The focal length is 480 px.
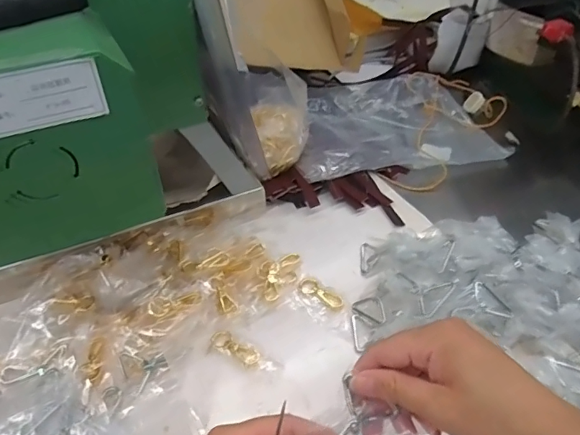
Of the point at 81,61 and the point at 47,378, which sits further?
the point at 47,378

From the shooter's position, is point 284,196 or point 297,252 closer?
point 297,252

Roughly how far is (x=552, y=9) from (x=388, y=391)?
784mm

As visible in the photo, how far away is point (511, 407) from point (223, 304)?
31.9 cm

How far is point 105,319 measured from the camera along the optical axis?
0.503m

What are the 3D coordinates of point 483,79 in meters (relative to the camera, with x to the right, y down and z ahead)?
(0.410, -0.293, 1.025)

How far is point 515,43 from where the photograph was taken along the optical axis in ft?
3.098

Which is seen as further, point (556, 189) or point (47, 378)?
point (556, 189)

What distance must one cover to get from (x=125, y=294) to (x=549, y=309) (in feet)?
1.436

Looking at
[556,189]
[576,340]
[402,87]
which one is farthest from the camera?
[402,87]

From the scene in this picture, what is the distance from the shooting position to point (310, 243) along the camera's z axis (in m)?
0.621

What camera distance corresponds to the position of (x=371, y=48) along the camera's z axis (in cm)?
106.2

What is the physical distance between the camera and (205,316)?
1.695 ft

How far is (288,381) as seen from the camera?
0.473 m

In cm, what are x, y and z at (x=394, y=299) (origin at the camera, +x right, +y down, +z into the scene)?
(10.9, 8.6, 50.6)

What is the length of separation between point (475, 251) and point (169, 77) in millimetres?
384

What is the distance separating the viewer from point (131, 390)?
0.457 metres

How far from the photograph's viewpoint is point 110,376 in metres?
0.465

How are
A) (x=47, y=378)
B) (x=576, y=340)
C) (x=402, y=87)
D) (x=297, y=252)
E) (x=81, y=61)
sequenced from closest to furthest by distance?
(x=81, y=61), (x=47, y=378), (x=576, y=340), (x=297, y=252), (x=402, y=87)

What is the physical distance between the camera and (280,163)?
0.683m

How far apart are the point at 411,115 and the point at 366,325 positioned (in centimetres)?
45.9

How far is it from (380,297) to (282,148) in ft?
0.863

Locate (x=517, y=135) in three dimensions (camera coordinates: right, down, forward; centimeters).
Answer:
(39.8, -14.4, 84.7)
